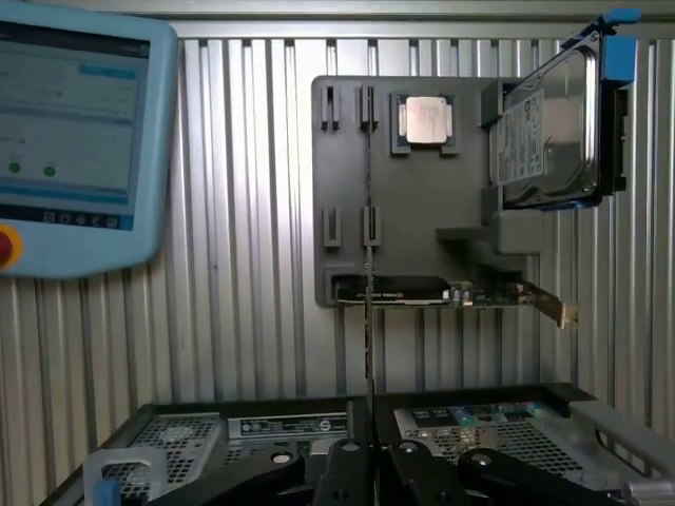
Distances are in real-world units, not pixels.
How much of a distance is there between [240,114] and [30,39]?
0.180 metres

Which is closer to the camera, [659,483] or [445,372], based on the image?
[659,483]

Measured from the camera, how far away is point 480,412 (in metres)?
0.381

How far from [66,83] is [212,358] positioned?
0.273 metres

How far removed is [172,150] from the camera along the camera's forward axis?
0.386m

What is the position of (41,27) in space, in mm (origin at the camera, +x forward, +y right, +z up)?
(346, -248, 194)

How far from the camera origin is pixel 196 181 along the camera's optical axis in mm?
388

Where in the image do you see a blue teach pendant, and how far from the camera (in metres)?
(74, 138), 0.350 metres

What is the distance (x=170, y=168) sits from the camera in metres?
0.386

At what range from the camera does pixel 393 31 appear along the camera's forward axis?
0.395 metres

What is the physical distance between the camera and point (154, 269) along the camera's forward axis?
0.389m

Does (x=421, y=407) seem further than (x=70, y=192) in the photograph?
Yes

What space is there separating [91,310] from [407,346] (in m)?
0.304

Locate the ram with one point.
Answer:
[368, 317]

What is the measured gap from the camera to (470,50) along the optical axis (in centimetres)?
40.0

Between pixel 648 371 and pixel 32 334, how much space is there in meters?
0.609

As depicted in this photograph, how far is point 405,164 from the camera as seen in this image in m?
0.394

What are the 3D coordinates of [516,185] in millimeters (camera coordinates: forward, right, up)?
(343, 149, 61)

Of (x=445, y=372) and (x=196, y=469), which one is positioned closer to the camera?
(x=196, y=469)
